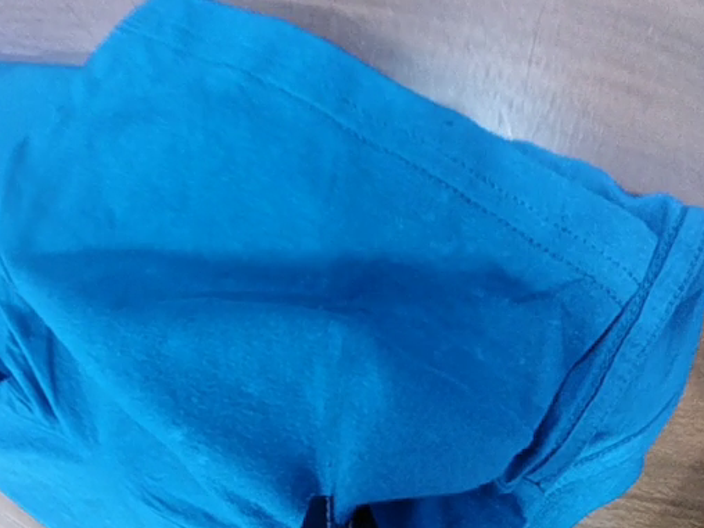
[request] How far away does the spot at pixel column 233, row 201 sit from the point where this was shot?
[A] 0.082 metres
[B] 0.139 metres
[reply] B
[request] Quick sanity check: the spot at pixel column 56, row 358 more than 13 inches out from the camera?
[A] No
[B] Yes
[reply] A
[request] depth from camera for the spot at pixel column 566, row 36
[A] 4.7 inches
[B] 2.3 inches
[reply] A
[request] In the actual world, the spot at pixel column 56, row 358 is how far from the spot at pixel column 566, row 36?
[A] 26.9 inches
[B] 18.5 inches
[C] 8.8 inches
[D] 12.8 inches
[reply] C
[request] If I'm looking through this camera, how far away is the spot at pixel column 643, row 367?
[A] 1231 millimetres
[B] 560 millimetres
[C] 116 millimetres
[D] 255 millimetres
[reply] C
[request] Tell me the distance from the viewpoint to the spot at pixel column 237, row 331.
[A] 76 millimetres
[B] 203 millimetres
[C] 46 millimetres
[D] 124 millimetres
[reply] D
